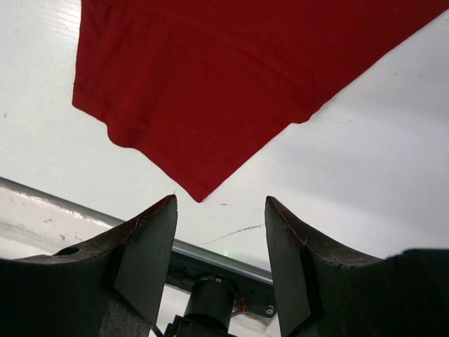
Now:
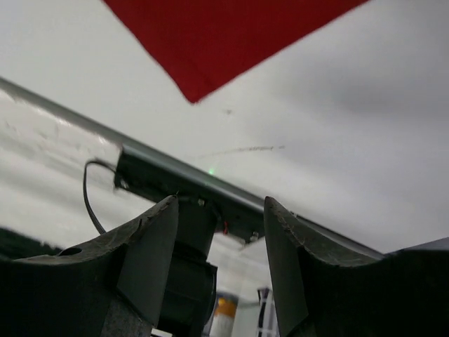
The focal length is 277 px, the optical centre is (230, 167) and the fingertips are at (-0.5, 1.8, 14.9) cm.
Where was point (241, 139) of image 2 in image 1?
[238, 223]
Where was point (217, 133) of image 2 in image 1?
[220, 221]
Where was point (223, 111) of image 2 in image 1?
[220, 204]
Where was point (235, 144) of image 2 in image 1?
[234, 227]
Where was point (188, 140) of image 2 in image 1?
[201, 230]
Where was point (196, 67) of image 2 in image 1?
[197, 180]
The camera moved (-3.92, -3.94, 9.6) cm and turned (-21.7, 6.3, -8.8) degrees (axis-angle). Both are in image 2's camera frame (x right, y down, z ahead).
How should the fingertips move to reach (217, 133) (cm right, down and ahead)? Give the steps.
In image 1: (220, 221)
Lens distortion: small
Corrected for the turn = (220, 221) rotated by (21.7, -6.3, 8.8) degrees = (189, 111)
Parallax in x = 189 - 217 = -28 px
Pixels from centre = 189 - 230 = -41 px
Depth = (focal length * move right - pixels from centre * move ahead) / parallax = (277 * (-3.92) - (-41) * 9.6) / (-28) = (-1085.84 - (-393.6)) / (-28) = -692.24 / (-28) = 24.7 cm
Right of the camera = (x - centre x) * depth / focal length = (217 - 230) * 24.7 / 277 = -1.2 cm
Down from the camera = (y - centre y) * depth / focal length = (133 - 167) * 24.7 / 277 = -3.0 cm
Offset = (right, down, depth) - fingertips = (-1.2, -3.0, 24.7) - (-0.5, 1.8, 14.9) = (-0.7, -4.8, 9.8) cm
Is that point where the fingertips would close? no
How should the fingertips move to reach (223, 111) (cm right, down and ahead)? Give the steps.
In image 1: (220, 204)
Lens distortion: small
Corrected for the turn = (220, 204) rotated by (21.7, -6.3, 8.8) degrees = (191, 93)
Parallax in x = 191 - 223 = -32 px
Pixels from centre = 191 - 230 = -39 px
Depth = (focal length * move right - pixels from centre * move ahead) / parallax = (277 * (-3.92) - (-39) * 9.6) / (-32) = (-1085.84 - (-374.4)) / (-32) = -711.44 / (-32) = 22.2 cm
Right of the camera = (x - centre x) * depth / focal length = (223 - 230) * 22.2 / 277 = -0.6 cm
Down from the camera = (y - centre y) * depth / focal length = (111 - 167) * 22.2 / 277 = -4.5 cm
Offset = (right, down, depth) - fingertips = (-0.6, -4.5, 22.2) - (-0.5, 1.8, 14.9) = (-0.1, -6.3, 7.3) cm
Is that point where the fingertips would close? no
